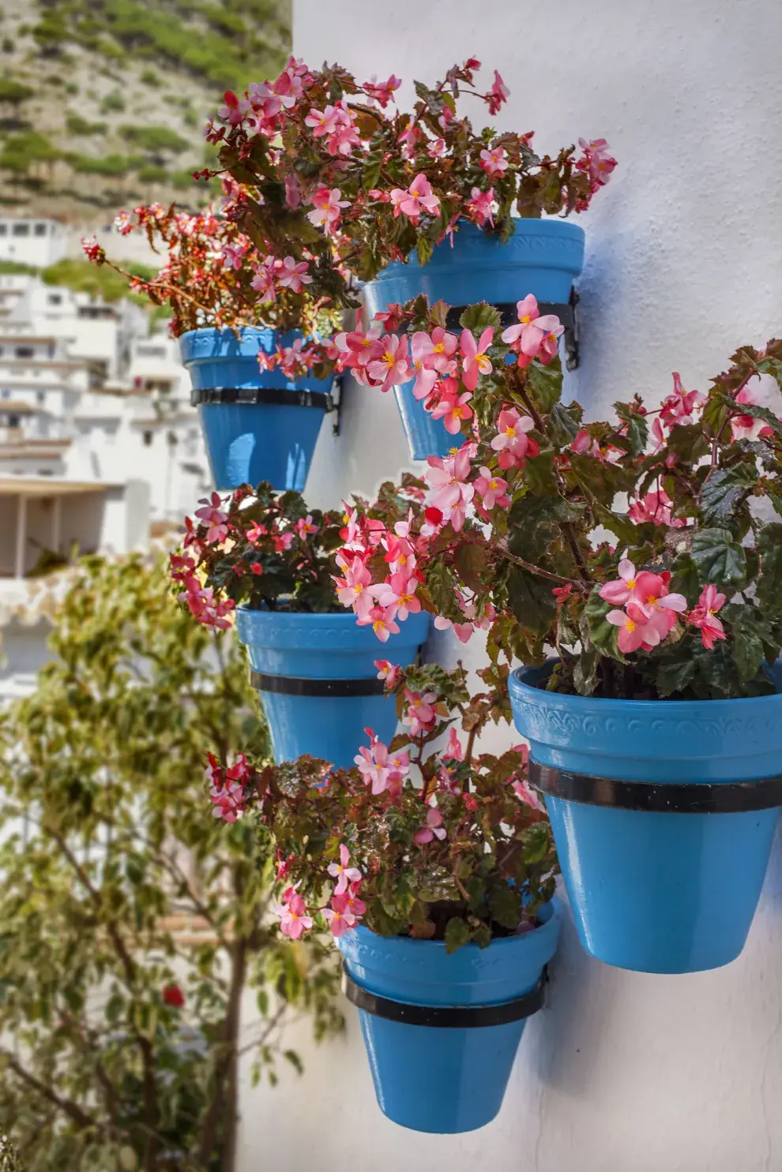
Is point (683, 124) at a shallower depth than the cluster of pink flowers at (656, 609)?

No

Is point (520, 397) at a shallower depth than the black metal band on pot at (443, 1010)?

Yes

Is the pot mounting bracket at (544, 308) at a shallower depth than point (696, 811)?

No

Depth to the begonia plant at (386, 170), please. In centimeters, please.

~136.6 cm

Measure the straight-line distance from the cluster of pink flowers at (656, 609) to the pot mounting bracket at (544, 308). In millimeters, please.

~443 mm

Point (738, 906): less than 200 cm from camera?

Yes

